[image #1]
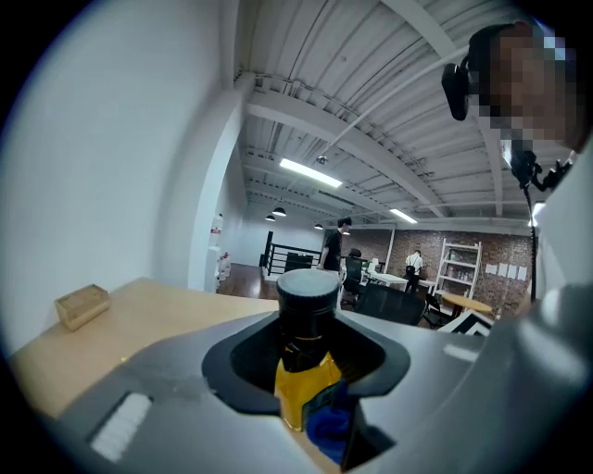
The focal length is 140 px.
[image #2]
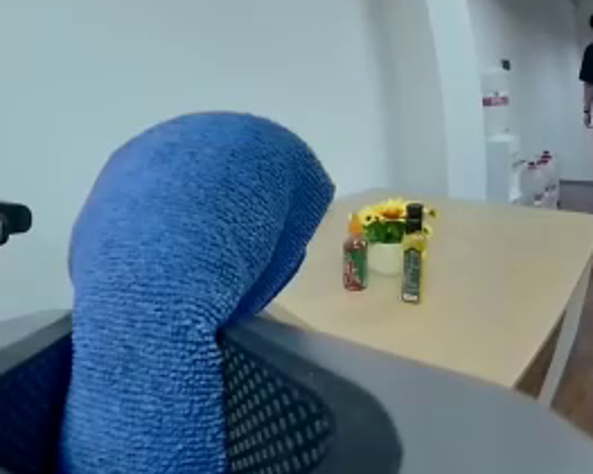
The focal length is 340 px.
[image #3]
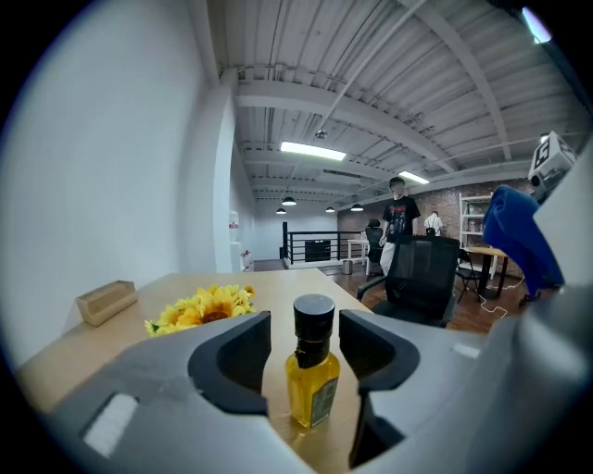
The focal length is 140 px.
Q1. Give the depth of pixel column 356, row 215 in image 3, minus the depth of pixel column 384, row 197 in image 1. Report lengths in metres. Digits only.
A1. 1.13

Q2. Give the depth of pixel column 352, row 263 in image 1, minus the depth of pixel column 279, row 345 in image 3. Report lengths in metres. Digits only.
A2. 2.50

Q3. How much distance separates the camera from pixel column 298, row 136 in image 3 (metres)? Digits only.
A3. 2.51

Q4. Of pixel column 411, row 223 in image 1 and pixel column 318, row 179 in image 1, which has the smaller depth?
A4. pixel column 318, row 179 in image 1

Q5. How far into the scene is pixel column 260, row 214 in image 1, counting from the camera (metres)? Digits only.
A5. 4.72

